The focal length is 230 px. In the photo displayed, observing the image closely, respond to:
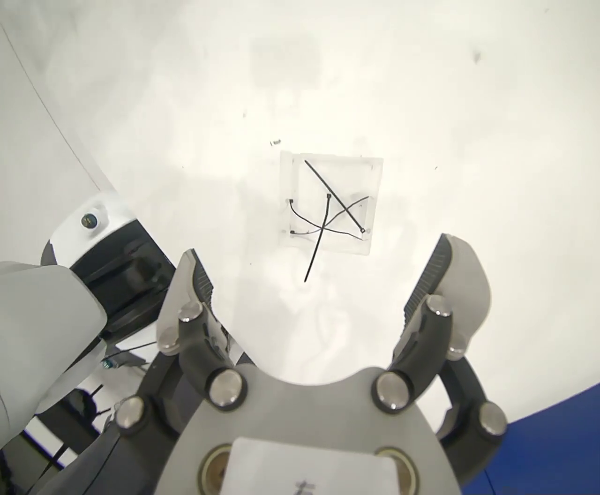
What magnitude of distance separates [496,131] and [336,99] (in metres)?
0.157

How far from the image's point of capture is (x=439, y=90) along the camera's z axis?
20.7cm

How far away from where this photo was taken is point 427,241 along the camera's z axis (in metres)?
0.247

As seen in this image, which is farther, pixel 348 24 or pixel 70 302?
pixel 70 302

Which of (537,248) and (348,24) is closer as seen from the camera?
(348,24)

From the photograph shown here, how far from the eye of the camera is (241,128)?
0.237 m

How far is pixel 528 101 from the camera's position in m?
0.199

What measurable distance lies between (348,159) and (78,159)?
4.581 feet

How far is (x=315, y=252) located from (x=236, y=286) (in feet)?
0.379

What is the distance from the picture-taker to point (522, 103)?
0.658ft

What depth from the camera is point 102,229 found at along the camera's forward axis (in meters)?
0.628

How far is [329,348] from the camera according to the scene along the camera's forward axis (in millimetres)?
298

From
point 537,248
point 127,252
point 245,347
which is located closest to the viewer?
point 537,248

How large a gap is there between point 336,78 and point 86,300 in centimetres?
51.1

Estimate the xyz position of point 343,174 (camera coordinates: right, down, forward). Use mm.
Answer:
(39, -64, 237)

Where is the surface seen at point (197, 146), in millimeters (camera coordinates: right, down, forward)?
(-122, -99, 248)

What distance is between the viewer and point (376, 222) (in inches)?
9.73
